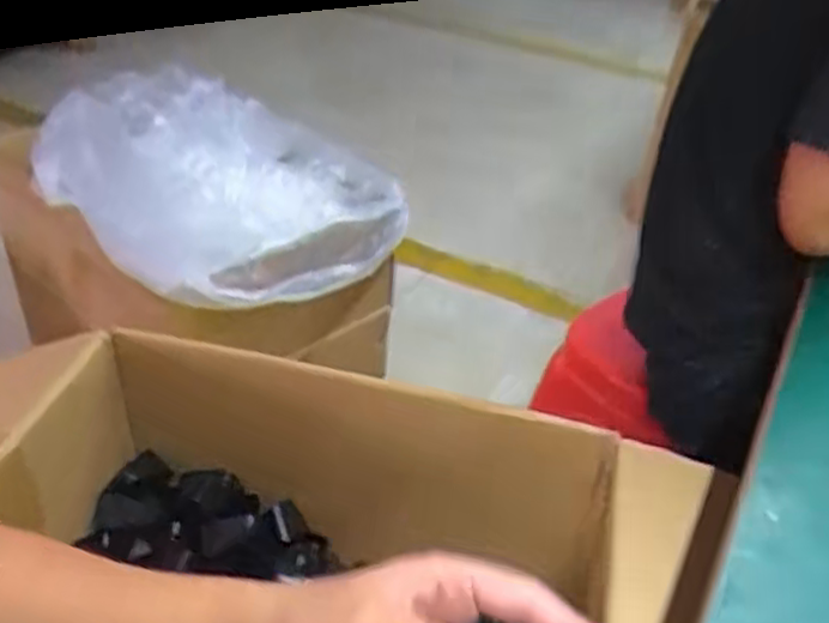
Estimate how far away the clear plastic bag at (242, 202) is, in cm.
100.9
